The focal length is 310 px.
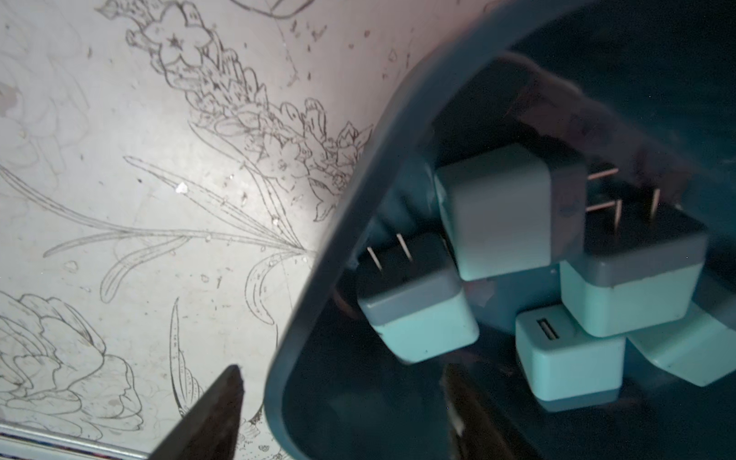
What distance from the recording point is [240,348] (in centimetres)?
17.8

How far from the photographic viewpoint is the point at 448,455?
0.149 metres

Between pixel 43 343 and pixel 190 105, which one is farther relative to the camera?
pixel 43 343

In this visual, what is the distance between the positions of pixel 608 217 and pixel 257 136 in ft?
0.474

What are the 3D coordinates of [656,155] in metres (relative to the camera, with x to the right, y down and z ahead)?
(0.115, -0.028, 0.131)

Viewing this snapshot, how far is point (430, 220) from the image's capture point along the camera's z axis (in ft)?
0.440

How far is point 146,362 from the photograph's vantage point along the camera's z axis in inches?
7.02

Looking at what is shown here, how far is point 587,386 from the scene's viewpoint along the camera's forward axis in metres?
0.158

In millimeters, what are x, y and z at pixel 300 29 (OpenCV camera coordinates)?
(-23, -64, 101)

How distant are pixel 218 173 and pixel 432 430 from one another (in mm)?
146

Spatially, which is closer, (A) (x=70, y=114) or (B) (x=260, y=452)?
(A) (x=70, y=114)

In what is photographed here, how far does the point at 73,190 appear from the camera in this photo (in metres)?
0.123

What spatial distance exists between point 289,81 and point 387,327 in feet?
0.318

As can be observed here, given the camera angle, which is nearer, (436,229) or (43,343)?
(436,229)

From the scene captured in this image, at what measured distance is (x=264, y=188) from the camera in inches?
5.09

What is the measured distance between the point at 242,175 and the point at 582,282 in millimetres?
144

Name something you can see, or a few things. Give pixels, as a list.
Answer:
- teal box (339, 248)

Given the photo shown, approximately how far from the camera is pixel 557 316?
158 mm
